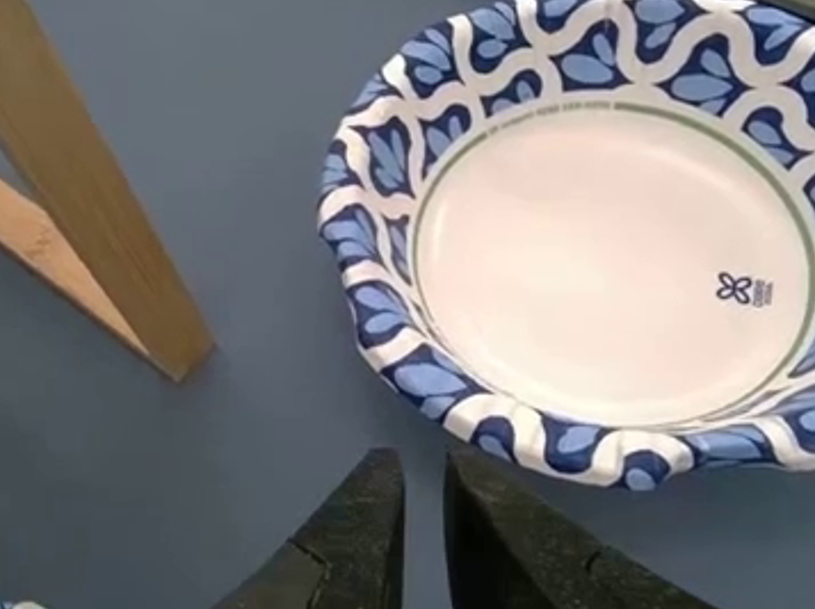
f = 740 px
How far must you still advance to be level with the patterned dish at <654, 226>?
a) 0.16 m
b) 0.27 m
a) 0.16 m

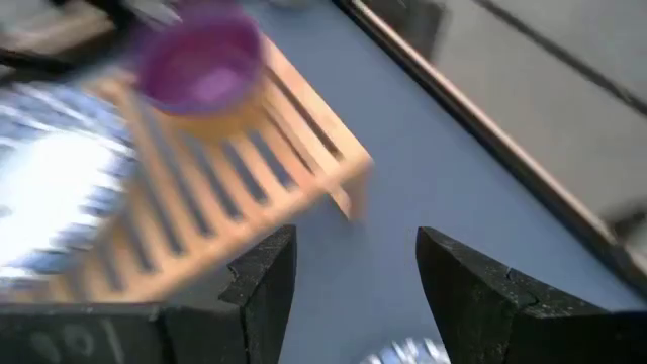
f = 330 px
How far must you still advance to be level with the small purple plastic bowl at <198, 67>?
a) 0.25 m
b) 0.52 m
a) 0.25 m

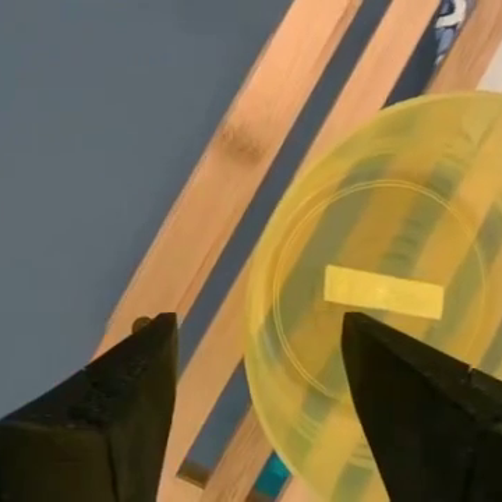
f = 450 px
How far must you still advance to be level with the yellow bowl at <462, 229>?
a) 0.01 m
b) 0.02 m
c) 0.04 m
d) 0.07 m
d) 0.07 m

